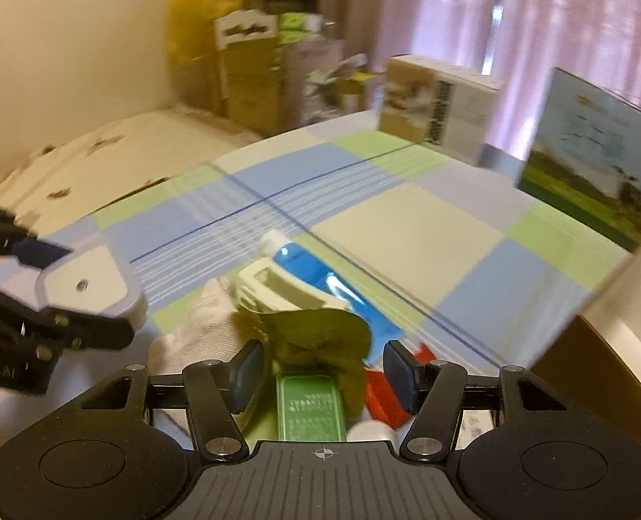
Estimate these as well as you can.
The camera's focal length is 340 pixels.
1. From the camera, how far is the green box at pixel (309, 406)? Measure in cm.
13.9 centimetres
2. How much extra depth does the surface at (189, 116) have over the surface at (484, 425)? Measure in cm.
120.1 centimetres
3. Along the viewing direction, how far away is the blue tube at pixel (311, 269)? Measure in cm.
25.8 centimetres
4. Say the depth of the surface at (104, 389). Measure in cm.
7.1 centimetres
